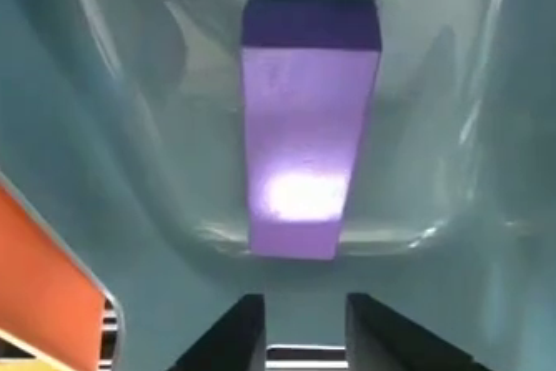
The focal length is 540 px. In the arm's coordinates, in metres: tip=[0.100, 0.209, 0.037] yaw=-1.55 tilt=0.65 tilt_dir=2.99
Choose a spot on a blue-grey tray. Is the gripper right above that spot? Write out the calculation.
Blue-grey tray: at (150, 115)
Spot straight below the gripper: (325, 196)
Error right in the picture: about -0.043 m
Error up in the picture: about 0.008 m
Picture right, in the arm's axes = (cos(yaw), sin(yaw)) = (cos(-1.55), sin(-1.55)) = (0.021, -1.000)
Picture up, in the arm's axes = (-sin(yaw), cos(yaw)) = (1.000, 0.021)
Move = error right * picture right + error up * picture up = -0.043 * (0.021, -1.000) + 0.008 * (1.000, 0.021) = (0.007, 0.043) m
Goal = tip + move = (0.100, 0.209) + (0.007, 0.043) = (0.107, 0.252) m
Length of the move = sqrt(0.007^2 + 0.043^2) = 0.044 m
Lined up (within 0.02 m)? 0.044 >= 0.02, so no
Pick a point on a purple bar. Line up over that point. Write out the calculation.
Purple bar: at (307, 123)
Spot straight below the gripper: (325, 196)
Error right in the picture: about -0.006 m
Error up in the picture: about 0.022 m
Picture right, in the arm's axes = (cos(yaw), sin(yaw)) = (cos(-1.55), sin(-1.55)) = (0.021, -1.000)
Picture up, in the arm's axes = (-sin(yaw), cos(yaw)) = (1.000, 0.021)
Move = error right * picture right + error up * picture up = -0.006 * (0.021, -1.000) + 0.022 * (1.000, 0.021) = (0.022, 0.006) m
Goal = tip + move = (0.100, 0.209) + (0.022, 0.006) = (0.122, 0.215) m
Length of the move = sqrt(0.022^2 + 0.006^2) = 0.023 m
Lined up before moving (within 0.02 m)? 0.023 >= 0.02, so no
